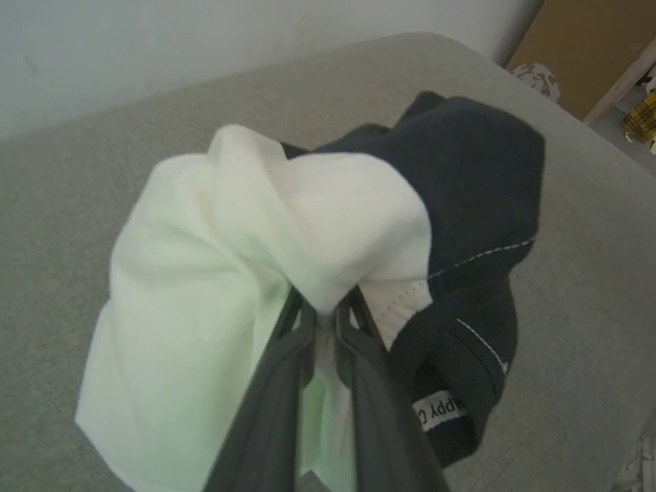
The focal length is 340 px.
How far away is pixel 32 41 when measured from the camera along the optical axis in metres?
0.33

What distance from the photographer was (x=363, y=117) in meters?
0.33

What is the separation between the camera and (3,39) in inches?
12.22

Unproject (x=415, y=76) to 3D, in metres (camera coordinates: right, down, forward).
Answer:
(0.104, -0.202, 0.392)

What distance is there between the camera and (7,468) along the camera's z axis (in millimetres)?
152

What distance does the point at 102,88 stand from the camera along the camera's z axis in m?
0.40

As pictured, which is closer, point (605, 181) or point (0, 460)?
point (0, 460)

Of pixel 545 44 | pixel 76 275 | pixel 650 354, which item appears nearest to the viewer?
pixel 76 275

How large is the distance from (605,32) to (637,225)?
66.1 centimetres

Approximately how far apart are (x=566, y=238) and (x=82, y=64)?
53.5 cm

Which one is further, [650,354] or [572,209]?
[572,209]

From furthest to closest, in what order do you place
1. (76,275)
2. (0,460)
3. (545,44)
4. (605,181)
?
1. (545,44)
2. (605,181)
3. (76,275)
4. (0,460)

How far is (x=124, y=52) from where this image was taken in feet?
1.25

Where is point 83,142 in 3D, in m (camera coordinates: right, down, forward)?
(-0.197, -0.083, 0.268)

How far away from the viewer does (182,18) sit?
386 mm

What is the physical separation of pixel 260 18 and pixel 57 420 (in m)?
0.48

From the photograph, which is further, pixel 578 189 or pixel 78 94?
pixel 78 94

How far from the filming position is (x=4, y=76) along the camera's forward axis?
0.34m

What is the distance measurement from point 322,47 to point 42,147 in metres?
0.42

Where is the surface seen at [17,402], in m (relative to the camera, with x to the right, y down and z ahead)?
(-0.154, 0.078, 0.166)

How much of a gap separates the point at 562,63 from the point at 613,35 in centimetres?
11.8

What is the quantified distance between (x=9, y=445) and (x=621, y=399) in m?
0.38

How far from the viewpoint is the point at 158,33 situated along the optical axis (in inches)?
15.16
